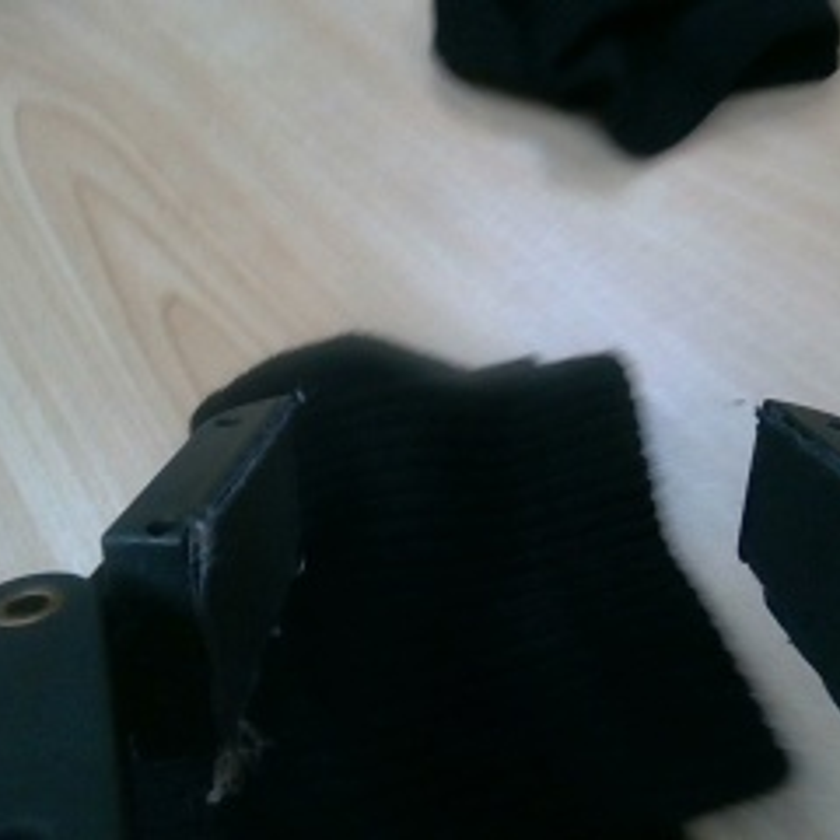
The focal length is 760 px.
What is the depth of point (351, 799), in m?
0.097
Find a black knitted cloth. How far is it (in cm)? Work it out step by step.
Location: (642, 61)
Edges: (467, 77), (817, 77)
Span in pixels = 817 - 467 = 350 px
True span ~ 8.2 cm
Distance from the camera = focal length * true span / span in pixels = 760 * 8.2 / 350 = 17.8 cm
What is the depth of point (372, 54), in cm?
20.0
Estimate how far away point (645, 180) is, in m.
0.169
